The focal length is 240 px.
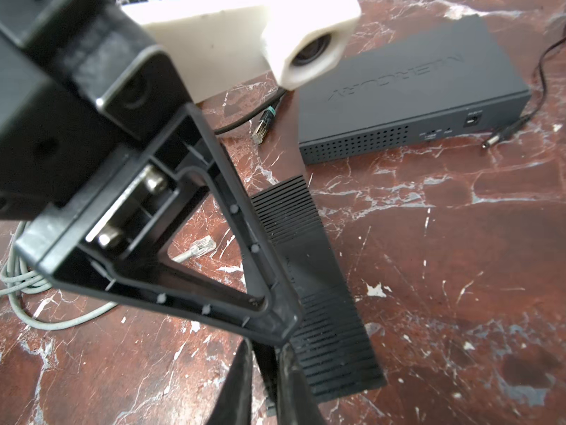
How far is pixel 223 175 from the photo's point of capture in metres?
0.076

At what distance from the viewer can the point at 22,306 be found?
0.269 meters

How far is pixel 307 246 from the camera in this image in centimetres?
16.8

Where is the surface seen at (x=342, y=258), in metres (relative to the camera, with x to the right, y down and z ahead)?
(0.044, 0.032, 0.185)

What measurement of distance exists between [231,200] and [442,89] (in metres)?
0.203

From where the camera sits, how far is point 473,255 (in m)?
0.162

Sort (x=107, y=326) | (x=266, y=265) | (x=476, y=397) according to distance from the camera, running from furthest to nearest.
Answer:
(x=107, y=326), (x=476, y=397), (x=266, y=265)

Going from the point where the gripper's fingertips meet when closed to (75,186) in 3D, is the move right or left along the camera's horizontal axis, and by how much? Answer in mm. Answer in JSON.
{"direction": "left", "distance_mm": 49}

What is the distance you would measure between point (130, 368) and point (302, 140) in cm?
23.7

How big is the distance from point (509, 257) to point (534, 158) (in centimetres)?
7.3

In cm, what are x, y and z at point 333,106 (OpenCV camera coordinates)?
(4.5, -9.1, 22.6)

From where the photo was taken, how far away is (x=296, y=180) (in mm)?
196

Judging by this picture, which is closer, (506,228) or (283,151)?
(506,228)

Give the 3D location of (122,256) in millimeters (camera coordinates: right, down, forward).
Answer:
(-51, 13, 72)

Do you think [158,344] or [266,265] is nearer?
[266,265]

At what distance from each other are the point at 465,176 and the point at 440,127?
41mm

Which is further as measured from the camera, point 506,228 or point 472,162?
point 472,162

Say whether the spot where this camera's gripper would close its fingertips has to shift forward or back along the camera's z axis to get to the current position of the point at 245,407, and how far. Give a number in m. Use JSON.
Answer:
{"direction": "back", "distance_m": 0.031}

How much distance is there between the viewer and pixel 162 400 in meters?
0.173

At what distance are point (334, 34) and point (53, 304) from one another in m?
0.367

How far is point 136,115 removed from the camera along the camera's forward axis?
0.057 meters

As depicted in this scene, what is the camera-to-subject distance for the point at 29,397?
0.679ft

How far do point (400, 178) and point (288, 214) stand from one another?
0.314 ft

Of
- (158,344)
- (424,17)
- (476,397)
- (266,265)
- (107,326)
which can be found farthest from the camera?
(424,17)

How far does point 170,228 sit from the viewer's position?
0.096 m

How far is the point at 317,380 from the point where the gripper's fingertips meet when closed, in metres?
0.056

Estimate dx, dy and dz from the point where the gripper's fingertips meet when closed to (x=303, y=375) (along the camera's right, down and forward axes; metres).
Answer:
(0.015, -0.005, -0.020)
